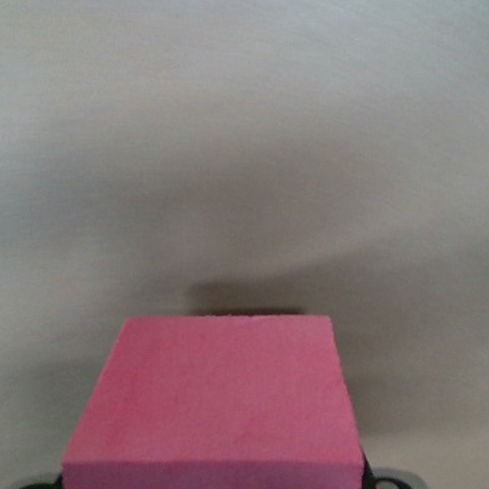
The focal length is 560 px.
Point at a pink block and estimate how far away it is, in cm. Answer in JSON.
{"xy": [215, 456], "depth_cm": 10.8}
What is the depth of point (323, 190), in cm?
16.7
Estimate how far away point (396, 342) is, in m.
0.181
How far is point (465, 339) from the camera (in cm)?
18.0
